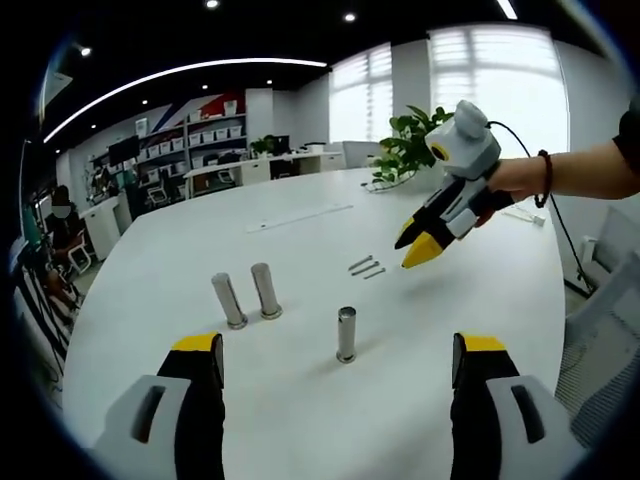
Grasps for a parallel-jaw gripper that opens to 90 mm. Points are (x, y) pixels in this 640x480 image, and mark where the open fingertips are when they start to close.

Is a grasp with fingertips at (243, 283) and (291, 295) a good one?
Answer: Yes

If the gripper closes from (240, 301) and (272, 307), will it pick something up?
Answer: No

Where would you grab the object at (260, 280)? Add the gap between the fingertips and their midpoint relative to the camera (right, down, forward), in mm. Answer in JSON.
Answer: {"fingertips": [[247, 295], [283, 287]], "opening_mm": 41, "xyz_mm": [-73, 52, 217]}

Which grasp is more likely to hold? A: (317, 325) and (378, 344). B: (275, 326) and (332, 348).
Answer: A

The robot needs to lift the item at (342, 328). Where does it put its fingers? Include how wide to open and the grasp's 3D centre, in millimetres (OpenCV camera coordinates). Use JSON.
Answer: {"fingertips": [[312, 340], [377, 331]], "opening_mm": 57, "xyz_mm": [11, 78, 165]}

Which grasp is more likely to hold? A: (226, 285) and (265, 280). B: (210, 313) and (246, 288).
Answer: B

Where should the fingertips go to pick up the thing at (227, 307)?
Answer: [[211, 307], [245, 294]]

